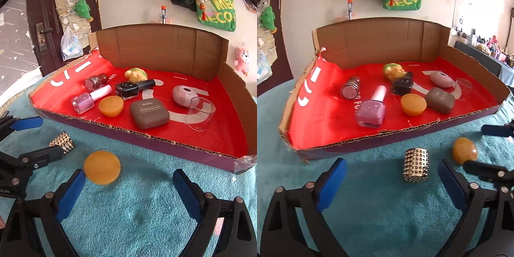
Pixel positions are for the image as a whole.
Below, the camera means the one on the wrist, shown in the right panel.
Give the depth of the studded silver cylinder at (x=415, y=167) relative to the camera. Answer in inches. 4.2
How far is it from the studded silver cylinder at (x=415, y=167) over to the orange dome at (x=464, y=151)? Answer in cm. 6.6
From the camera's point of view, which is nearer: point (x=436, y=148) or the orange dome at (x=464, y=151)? orange dome at (x=464, y=151)
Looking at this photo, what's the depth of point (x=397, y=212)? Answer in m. 0.097
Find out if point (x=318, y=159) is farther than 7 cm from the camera yep
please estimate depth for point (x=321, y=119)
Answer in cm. 15.0
